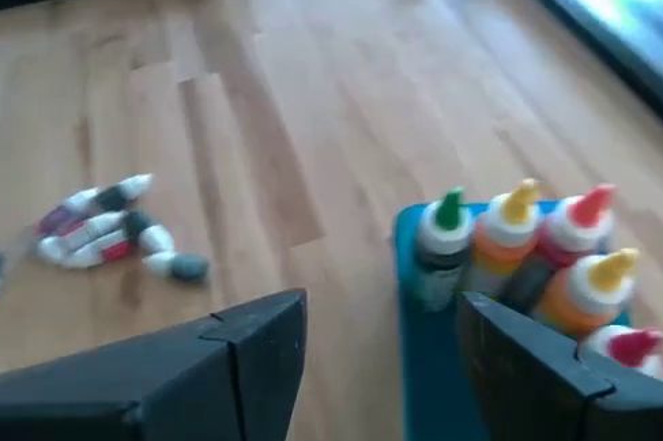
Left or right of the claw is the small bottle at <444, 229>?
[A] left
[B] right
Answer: [B]
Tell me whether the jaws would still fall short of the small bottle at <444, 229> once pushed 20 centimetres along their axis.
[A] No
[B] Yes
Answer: [A]
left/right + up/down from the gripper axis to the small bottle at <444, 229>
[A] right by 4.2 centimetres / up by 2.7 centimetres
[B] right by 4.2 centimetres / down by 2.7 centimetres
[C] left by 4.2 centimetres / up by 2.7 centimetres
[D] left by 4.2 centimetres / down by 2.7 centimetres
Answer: [B]
